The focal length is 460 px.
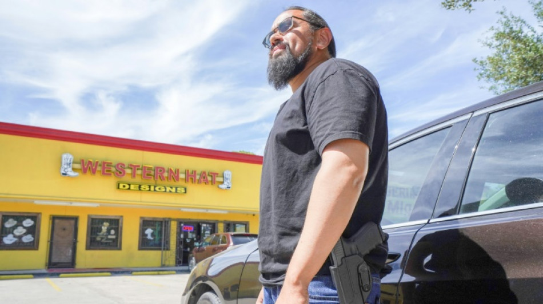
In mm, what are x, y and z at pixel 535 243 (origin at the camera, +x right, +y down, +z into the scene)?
(820, 284, 1433)

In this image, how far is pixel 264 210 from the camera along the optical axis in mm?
1692

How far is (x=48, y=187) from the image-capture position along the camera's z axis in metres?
16.5

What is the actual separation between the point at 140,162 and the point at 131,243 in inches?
138

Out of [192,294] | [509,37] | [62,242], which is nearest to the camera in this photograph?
[192,294]

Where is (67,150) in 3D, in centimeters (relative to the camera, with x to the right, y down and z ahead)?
(-760, -6, 1714)

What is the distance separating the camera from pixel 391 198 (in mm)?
2527

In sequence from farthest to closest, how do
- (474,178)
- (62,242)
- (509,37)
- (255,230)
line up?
(255,230) → (62,242) → (509,37) → (474,178)

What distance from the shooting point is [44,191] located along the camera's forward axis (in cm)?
1638

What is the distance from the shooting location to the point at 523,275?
1427 mm

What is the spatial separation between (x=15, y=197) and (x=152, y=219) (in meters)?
5.70

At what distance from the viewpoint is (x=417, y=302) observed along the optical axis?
1.72 m

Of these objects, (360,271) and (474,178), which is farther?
(474,178)

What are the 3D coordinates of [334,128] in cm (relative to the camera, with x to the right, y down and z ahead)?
(19, -7, 139)

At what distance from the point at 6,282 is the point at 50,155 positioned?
5094 millimetres

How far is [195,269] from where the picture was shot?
3754 millimetres

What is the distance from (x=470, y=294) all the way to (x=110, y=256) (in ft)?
62.5

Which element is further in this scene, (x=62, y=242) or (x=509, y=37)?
(x=62, y=242)

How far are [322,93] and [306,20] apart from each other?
0.61 meters

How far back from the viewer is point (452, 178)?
6.57 ft

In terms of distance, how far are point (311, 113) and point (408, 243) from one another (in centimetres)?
79

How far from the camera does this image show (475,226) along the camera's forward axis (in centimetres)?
169

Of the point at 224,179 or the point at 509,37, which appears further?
the point at 224,179
